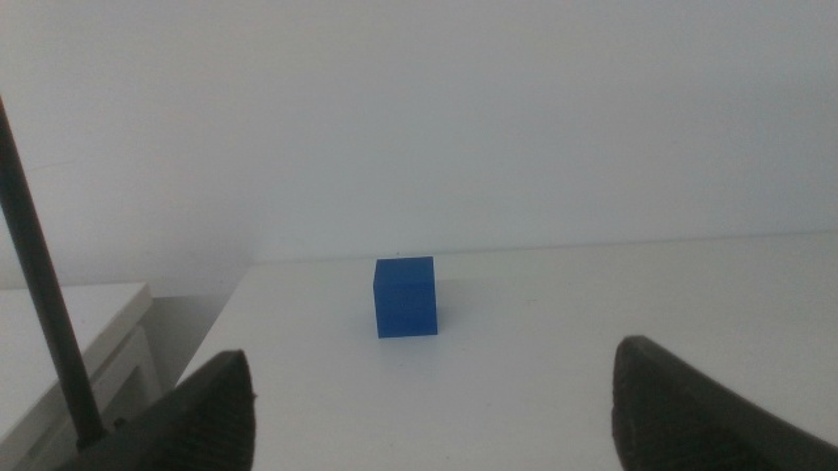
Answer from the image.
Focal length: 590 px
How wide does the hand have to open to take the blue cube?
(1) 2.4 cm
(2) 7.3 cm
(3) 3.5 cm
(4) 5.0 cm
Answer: (4)
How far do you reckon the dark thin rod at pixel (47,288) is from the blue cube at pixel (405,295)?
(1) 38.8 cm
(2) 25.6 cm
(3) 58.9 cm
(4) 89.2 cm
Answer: (2)
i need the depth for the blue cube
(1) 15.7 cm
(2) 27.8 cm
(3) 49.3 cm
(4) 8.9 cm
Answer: (3)
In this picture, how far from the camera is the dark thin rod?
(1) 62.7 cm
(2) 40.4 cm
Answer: (2)
